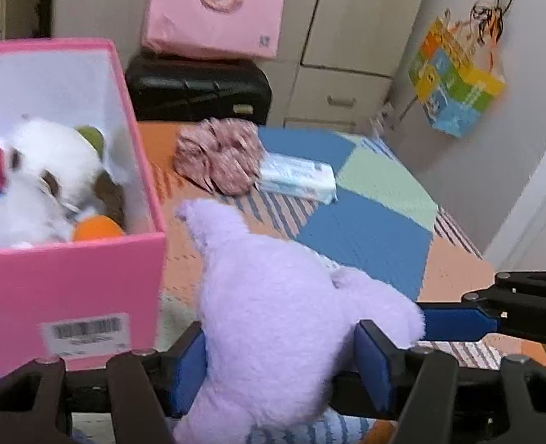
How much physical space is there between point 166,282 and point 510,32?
39.12 inches

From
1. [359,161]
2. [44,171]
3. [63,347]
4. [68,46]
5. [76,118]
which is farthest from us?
[359,161]

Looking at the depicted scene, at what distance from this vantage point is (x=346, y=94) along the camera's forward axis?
1344 millimetres

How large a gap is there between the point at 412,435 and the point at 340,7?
4.135ft

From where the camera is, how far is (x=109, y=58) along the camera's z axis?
1.260 ft

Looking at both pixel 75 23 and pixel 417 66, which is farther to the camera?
pixel 417 66

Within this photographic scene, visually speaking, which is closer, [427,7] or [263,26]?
[263,26]

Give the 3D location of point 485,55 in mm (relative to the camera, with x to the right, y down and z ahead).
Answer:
(494, -393, 891)

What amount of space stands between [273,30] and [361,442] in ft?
3.080

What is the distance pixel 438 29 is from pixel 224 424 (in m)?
1.124

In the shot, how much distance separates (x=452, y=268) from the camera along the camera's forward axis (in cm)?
41.3

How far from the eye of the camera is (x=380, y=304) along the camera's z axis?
167 millimetres

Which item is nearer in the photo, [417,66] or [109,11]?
[109,11]

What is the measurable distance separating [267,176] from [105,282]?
252 millimetres

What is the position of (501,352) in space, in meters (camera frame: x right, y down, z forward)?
(0.201, 0.114, 0.337)

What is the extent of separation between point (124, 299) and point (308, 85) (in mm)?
1174

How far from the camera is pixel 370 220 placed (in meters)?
0.442

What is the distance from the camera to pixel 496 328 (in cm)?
18.1

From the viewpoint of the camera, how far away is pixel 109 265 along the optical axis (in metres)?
0.195

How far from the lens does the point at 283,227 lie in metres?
0.402

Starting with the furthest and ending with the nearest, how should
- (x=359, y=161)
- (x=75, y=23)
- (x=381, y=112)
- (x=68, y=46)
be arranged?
(x=381, y=112), (x=75, y=23), (x=359, y=161), (x=68, y=46)

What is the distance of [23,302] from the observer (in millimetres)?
186

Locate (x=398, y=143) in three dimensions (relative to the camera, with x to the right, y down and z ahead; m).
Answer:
(0.400, -0.252, 1.358)
